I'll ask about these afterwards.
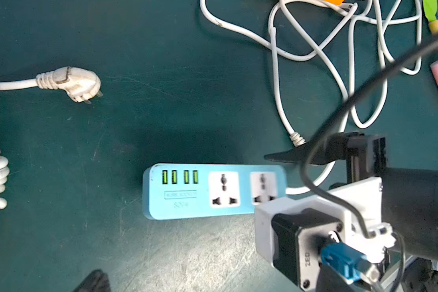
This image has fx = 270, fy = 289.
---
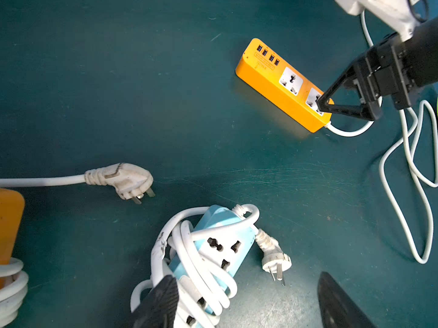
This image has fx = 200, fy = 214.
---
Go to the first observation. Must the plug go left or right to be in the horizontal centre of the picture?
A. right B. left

A.

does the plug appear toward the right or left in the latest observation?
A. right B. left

B.

